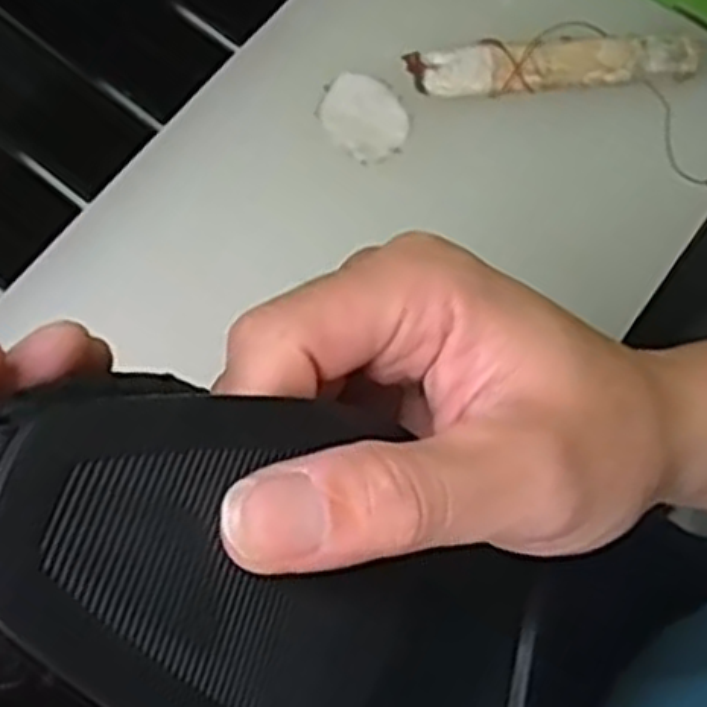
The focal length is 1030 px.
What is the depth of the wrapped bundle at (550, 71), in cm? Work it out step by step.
Edges: (408, 72), (700, 55)
Real size ~ 14.6 cm
Apparent size = sqrt((700 - 408)**2 + (72 - 55)**2) = 292 px
Distance from the camera = focal length * real size / apparent size = 1030 * 14.6 / 292 = 51.5 cm
